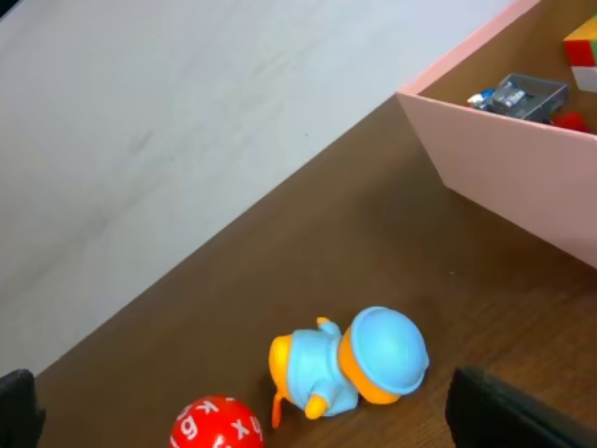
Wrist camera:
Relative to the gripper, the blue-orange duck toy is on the right.
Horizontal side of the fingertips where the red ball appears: left
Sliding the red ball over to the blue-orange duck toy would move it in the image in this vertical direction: up.
